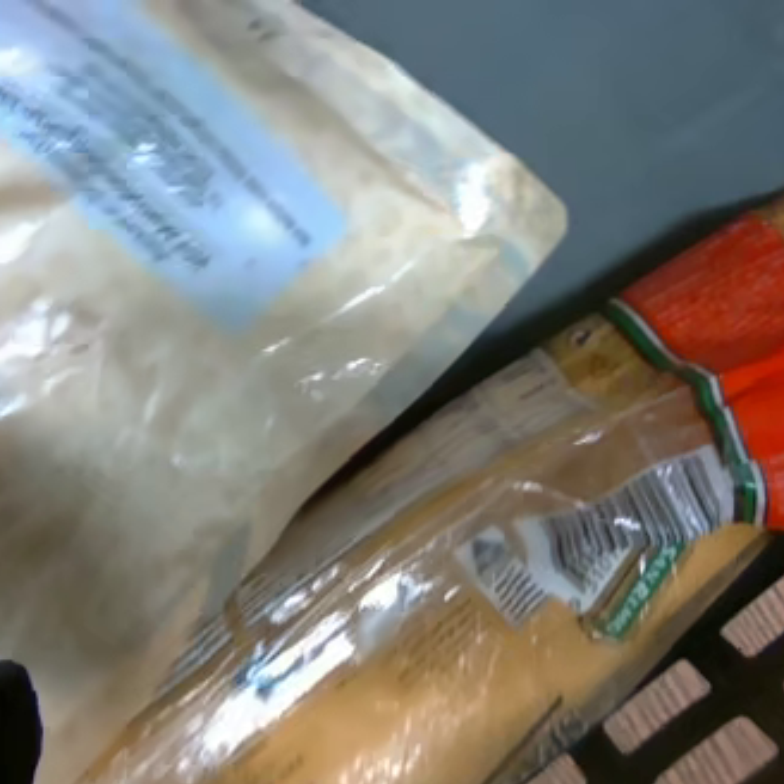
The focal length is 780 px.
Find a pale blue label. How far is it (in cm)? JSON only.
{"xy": [68, 75], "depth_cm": 13.3}
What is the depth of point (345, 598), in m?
0.14
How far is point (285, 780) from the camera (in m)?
0.14
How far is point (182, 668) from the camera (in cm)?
14.5
